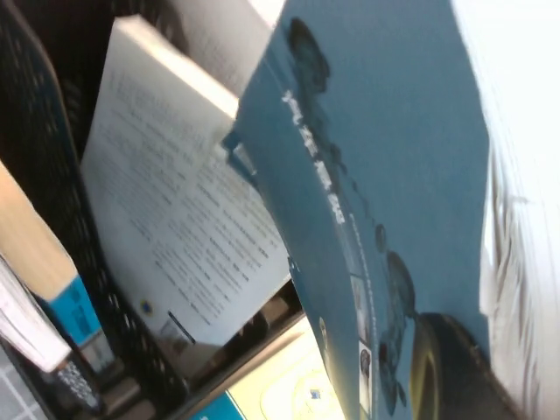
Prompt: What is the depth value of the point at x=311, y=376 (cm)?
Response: 49.9

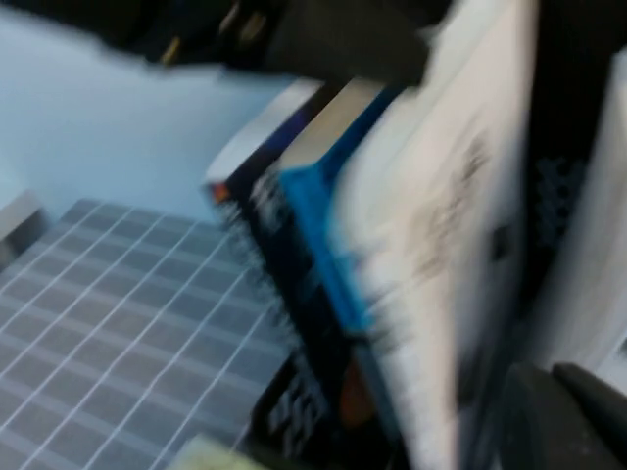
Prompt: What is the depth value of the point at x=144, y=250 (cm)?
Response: 64.1

